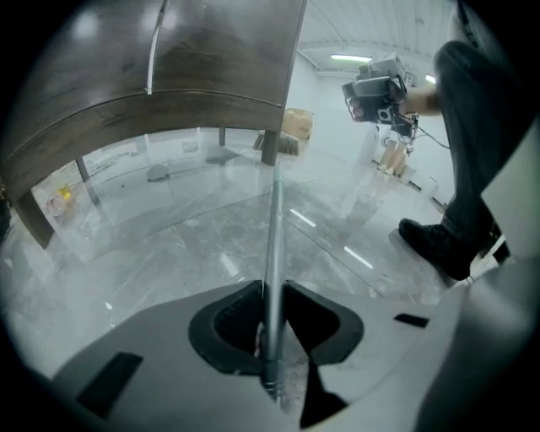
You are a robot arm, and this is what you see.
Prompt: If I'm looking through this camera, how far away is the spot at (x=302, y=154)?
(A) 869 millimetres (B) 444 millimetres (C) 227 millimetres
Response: A

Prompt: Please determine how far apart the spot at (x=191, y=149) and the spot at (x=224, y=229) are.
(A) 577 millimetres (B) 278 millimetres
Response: A

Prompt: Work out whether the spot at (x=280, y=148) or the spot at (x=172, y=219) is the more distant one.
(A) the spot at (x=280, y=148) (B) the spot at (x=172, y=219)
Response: A

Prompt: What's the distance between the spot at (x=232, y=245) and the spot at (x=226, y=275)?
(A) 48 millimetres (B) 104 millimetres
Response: A

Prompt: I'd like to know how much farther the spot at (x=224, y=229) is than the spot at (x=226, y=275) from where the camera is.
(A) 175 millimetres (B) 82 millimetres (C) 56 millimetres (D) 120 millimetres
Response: C

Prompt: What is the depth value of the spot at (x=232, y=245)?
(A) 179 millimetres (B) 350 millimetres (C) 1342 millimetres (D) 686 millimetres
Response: A

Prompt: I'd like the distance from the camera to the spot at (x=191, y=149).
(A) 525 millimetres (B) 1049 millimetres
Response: A

